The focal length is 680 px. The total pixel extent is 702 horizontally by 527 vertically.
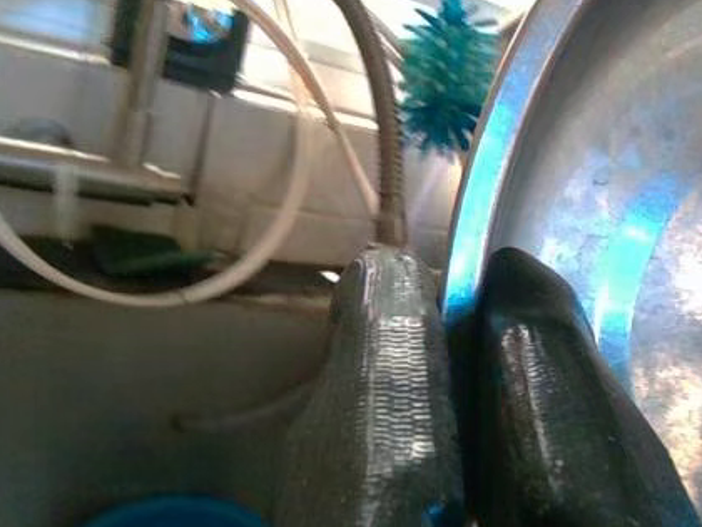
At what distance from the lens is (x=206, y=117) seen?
46.8 centimetres

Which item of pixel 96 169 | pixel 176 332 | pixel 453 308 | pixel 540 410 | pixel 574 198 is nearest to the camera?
pixel 540 410

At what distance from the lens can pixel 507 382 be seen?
0.069 metres

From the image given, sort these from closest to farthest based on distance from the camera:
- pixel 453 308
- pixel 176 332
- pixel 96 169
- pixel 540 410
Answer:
pixel 540 410 < pixel 453 308 < pixel 96 169 < pixel 176 332

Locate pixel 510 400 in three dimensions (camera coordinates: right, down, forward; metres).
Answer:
(0.016, 0.014, 0.067)

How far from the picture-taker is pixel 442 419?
63 millimetres

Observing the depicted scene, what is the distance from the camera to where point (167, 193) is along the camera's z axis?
1.455 feet

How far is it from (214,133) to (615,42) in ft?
1.274

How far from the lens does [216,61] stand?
1.547 ft

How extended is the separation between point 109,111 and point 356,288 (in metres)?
0.413

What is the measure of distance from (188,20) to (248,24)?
0.041 meters

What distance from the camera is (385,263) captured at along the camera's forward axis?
0.267 feet

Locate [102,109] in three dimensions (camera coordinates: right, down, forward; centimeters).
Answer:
(-16.3, -10.2, 44.5)

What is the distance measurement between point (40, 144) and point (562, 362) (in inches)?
16.95

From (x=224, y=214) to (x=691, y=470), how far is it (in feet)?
1.322

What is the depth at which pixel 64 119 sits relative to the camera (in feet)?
1.441

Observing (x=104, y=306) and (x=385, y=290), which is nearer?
(x=385, y=290)

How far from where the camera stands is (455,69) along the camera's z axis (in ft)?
1.185

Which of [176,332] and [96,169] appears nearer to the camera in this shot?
[96,169]

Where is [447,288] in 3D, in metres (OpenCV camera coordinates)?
(0.013, 0.003, 0.087)

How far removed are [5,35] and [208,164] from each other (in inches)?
5.64

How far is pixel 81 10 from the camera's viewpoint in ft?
1.379
